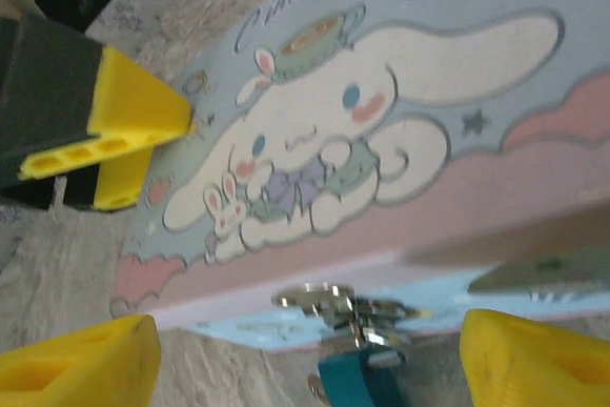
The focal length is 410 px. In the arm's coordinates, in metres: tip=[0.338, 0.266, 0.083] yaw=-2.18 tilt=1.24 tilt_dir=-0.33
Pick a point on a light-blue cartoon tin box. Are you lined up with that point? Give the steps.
Light-blue cartoon tin box: at (409, 135)
Where the gripper would land if lowered vertically: (438, 383)
Error right in the image ≈ 0.038 m, after correcting for the viewing angle (in raw pixels, the point is left of the landing spot)
Error up in the image ≈ 0.030 m
Image right, in the arm's axes = (cos(yaw), sin(yaw)) = (cos(-2.18), sin(-2.18)) = (-0.572, -0.820)
Image up, in the arm's axes = (-sin(yaw), cos(yaw)) = (0.820, -0.572)
Move = error right * image right + error up * image up = 0.038 * (-0.572, -0.820) + 0.030 * (0.820, -0.572) = (0.003, -0.048) m
Target = tip + move = (0.338, 0.266) + (0.003, -0.048) = (0.341, 0.218) m
Length of the move = sqrt(0.003^2 + (-0.048)^2) = 0.048 m
Lined up (within 0.02 m)? 0.048 >= 0.02, so no
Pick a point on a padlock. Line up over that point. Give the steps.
Padlock: at (362, 400)
Where the gripper would land if lowered vertically: (438, 383)
Error right in the image ≈ -0.009 m
Error up in the image ≈ -0.009 m
Image right, in the arm's axes = (cos(yaw), sin(yaw)) = (cos(-2.18), sin(-2.18)) = (-0.572, -0.820)
Image up, in the arm's axes = (-sin(yaw), cos(yaw)) = (0.820, -0.572)
Move = error right * image right + error up * image up = -0.009 * (-0.572, -0.820) + (-0.009) * (0.820, -0.572) = (-0.002, 0.013) m
Target = tip + move = (0.338, 0.266) + (-0.002, 0.013) = (0.336, 0.279) m
Length of the move = sqrt((-0.002)^2 + 0.013^2) = 0.013 m
Lined up before the move (within 0.02 m)? 0.013 < 0.02, so yes
